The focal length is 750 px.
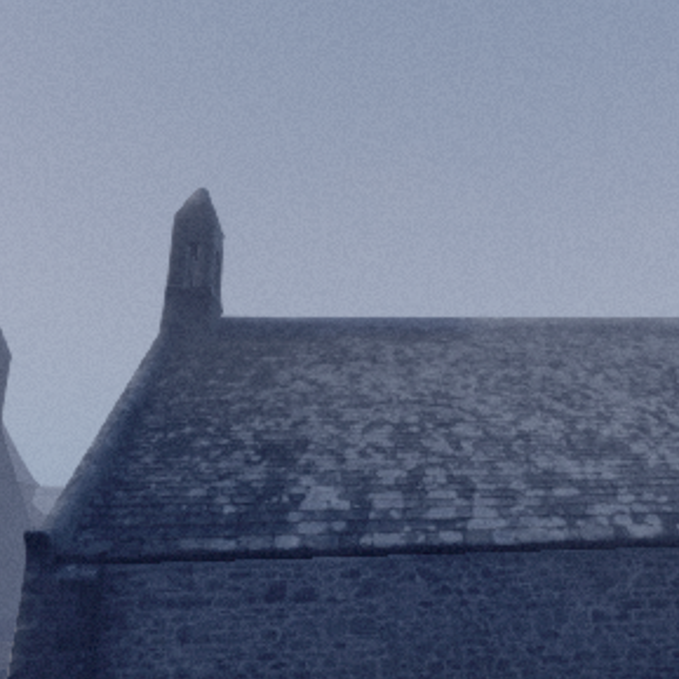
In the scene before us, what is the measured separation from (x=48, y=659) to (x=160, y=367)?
24.9 ft

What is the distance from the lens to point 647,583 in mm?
14340

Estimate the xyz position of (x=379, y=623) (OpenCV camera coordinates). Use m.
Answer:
(0.82, 5.05, 14.34)

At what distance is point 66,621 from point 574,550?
9.14m

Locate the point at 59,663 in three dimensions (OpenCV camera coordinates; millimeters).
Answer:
(-4578, 5329, 13996)

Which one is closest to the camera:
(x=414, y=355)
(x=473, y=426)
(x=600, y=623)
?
(x=600, y=623)

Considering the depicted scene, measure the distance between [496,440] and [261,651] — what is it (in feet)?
21.2

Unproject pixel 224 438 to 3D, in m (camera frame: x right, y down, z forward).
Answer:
(-2.45, 2.09, 17.45)

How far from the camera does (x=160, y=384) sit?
19.4 m

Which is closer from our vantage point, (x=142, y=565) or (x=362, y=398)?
(x=142, y=565)

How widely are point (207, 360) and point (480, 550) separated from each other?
913cm

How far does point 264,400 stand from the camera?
18.7 metres

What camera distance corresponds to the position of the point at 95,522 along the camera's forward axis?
15312 millimetres

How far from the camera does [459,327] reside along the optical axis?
2199cm

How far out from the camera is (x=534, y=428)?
57.2 feet

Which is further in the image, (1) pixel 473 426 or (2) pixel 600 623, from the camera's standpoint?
(1) pixel 473 426

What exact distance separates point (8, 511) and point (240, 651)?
29.6 meters

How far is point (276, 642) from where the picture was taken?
14322mm

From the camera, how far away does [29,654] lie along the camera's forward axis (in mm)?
14066

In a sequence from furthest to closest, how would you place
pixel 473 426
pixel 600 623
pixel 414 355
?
pixel 414 355, pixel 473 426, pixel 600 623

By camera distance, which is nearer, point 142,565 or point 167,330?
point 142,565

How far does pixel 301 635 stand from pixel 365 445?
420cm

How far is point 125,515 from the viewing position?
50.7ft
